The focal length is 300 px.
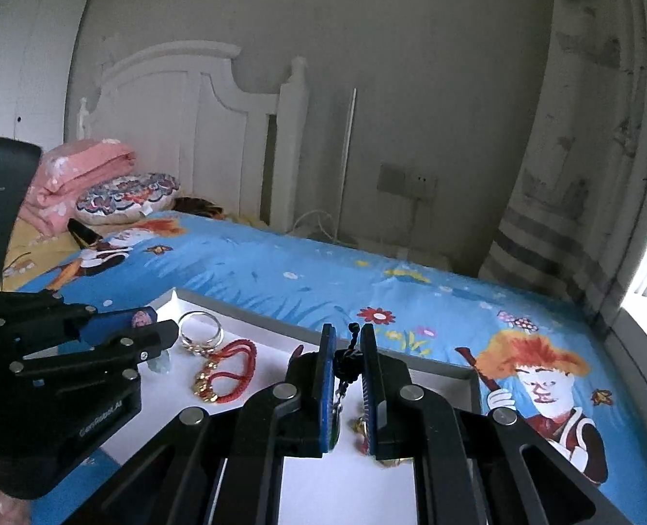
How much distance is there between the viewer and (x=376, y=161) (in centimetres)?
85.7

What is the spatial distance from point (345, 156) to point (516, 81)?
1.876ft

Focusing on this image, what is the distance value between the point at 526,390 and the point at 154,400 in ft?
1.09

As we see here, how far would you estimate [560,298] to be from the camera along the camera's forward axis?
457 millimetres

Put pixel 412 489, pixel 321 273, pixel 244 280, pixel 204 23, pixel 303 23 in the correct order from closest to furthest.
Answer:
pixel 412 489, pixel 244 280, pixel 321 273, pixel 303 23, pixel 204 23

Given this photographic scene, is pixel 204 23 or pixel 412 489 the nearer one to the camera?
pixel 412 489

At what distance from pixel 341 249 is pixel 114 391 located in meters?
0.41

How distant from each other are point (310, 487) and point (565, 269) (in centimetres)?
61.5

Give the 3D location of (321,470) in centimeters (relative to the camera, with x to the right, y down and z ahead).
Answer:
(-0.4, 13.3, 15.9)

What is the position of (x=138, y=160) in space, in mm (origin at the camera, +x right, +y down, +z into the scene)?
(-849, -459, 1114)

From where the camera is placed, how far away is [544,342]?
0.966ft

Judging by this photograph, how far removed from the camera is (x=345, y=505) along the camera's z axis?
0.14 meters

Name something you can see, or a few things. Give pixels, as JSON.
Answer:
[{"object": "pendant cord", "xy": [351, 358]}]

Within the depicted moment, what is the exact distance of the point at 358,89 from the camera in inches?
31.00

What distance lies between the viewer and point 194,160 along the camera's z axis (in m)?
1.03

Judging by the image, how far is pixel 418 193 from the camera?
85.2cm

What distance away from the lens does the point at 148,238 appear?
440mm
